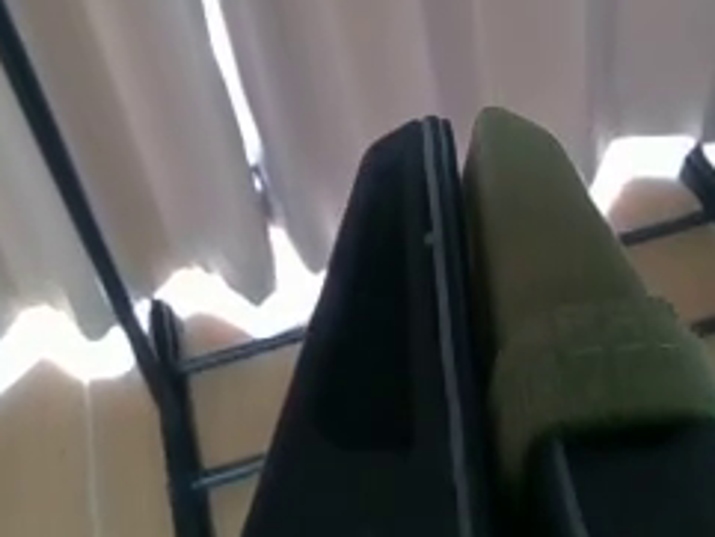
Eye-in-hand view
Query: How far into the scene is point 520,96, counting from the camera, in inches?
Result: Estimated at 46.8 in.
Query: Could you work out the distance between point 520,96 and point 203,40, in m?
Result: It comes to 0.405 m.
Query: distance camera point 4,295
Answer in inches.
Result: Somewhere near 49.3 in.
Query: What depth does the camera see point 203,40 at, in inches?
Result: Roughly 39.4 in.
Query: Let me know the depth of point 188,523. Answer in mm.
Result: 1070 mm or so.
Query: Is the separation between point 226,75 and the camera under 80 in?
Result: Yes.
